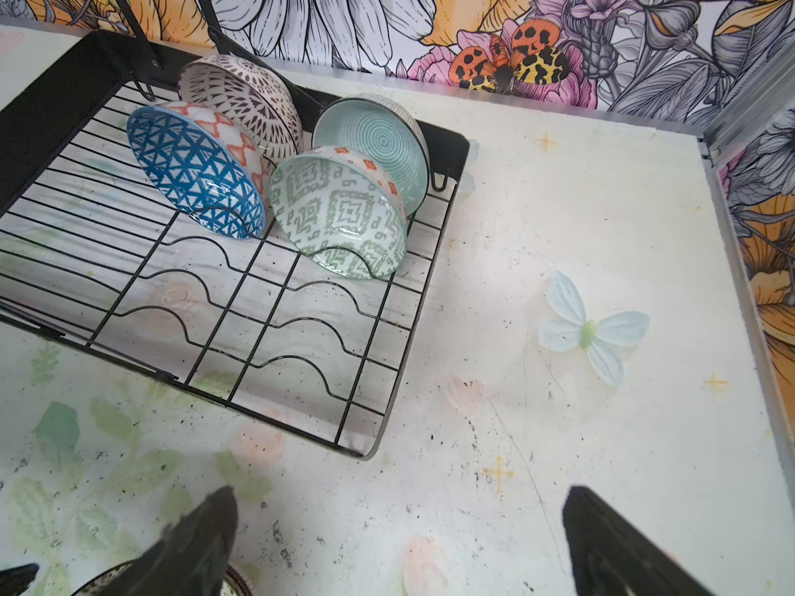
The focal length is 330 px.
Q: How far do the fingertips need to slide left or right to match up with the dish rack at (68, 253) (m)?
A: 0.319 m left
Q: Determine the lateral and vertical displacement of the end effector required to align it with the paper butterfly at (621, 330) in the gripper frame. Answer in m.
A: 0.222 m right, then 0.073 m down
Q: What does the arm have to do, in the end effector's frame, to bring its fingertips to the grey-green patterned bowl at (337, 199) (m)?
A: 0.058 m left, then 0.037 m up, then 0.266 m forward
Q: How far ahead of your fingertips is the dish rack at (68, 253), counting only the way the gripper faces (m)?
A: 0.256 m
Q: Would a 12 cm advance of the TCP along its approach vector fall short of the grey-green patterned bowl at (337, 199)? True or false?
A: true
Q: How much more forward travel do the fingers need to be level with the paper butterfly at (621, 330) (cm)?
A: 22.6 cm
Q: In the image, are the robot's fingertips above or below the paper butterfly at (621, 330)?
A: below
